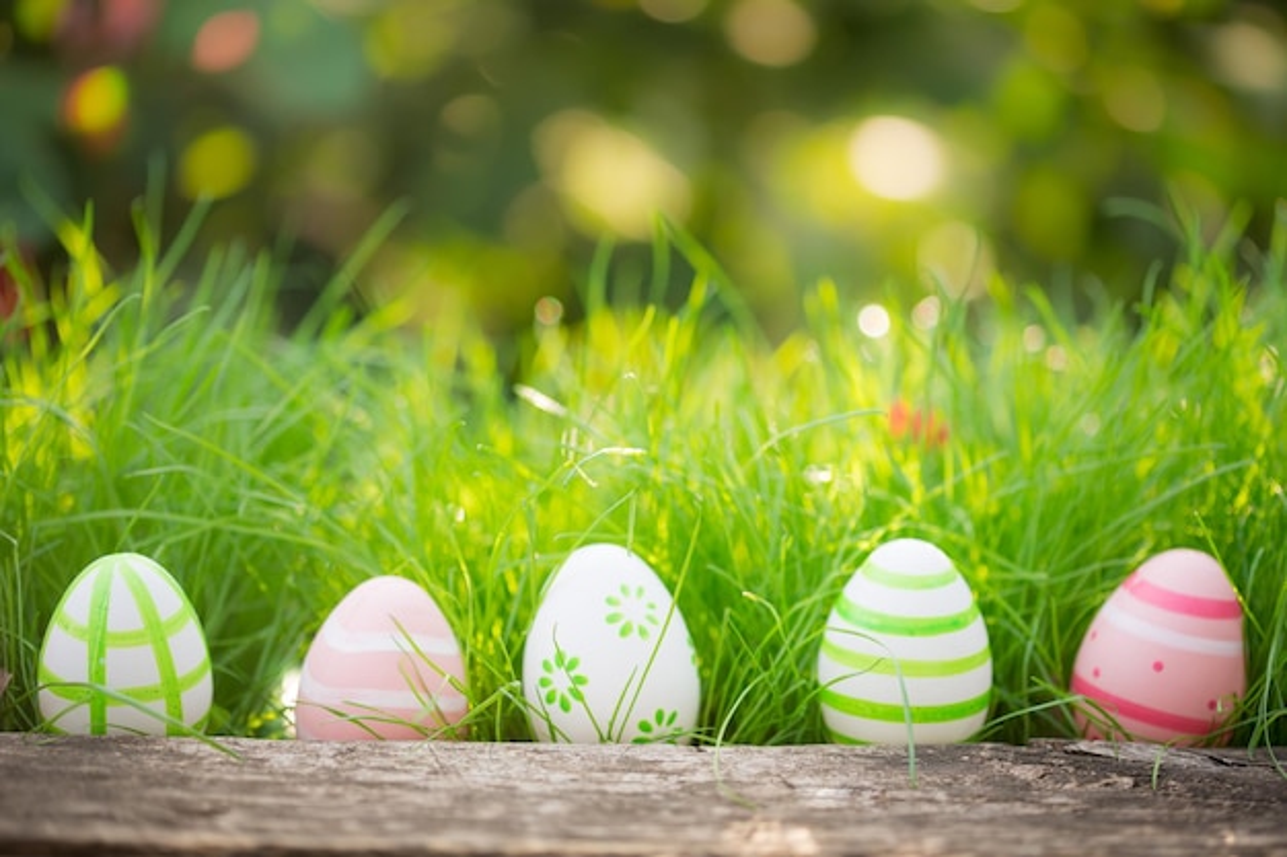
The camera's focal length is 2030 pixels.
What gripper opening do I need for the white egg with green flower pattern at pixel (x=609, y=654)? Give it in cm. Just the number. 4.6
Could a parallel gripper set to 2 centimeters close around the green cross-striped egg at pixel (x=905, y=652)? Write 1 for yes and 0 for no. 0
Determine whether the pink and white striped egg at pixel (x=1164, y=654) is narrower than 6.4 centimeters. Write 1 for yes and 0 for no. 1
